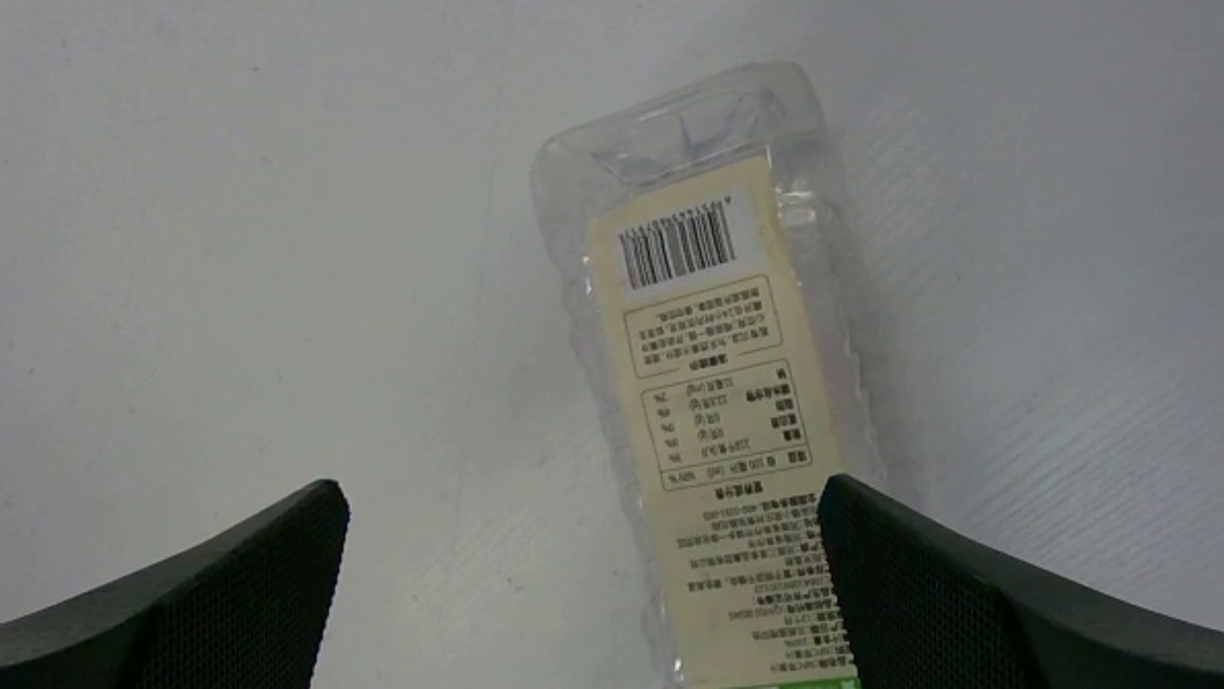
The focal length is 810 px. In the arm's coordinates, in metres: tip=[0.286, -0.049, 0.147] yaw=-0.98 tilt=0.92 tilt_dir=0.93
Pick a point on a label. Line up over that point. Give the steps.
Label: pixel (708, 334)
Where the gripper would land: (674, 445)
Gap right in the picture ~ 0.008 m
Gap up in the picture ~ 0.027 m
Picture right, in the arm's axes = (cos(yaw), sin(yaw)) = (cos(-0.98), sin(-0.98)) = (0.557, -0.830)
Picture up, in the arm's axes = (-sin(yaw), cos(yaw)) = (0.830, 0.557)
Move = gap right * picture right + gap up * picture up = 0.008 * (0.557, -0.830) + 0.027 * (0.830, 0.557) = (0.027, 0.008) m
Target = tip + move = (0.286, -0.049) + (0.027, 0.008) = (0.313, -0.041) m
Length of the move = sqrt(0.027**2 + 0.008**2) = 0.028 m
Lined up already (within 0.02 m)? 0.028 >= 0.02, so no
